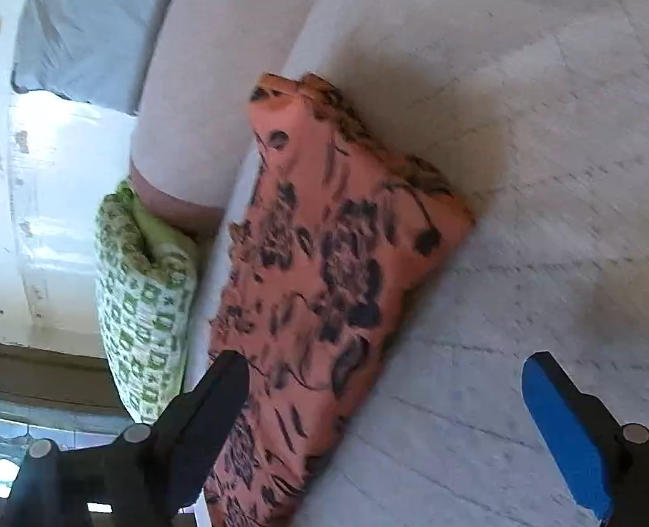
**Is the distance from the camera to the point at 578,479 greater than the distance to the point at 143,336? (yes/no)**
No

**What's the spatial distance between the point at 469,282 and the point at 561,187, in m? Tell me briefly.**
The Euclidean distance from the point at 469,282 to the point at 561,187 measures 0.064 m.

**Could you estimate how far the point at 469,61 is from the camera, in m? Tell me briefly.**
Seen from the camera, the point at 469,61 lies at a depth of 0.190 m.

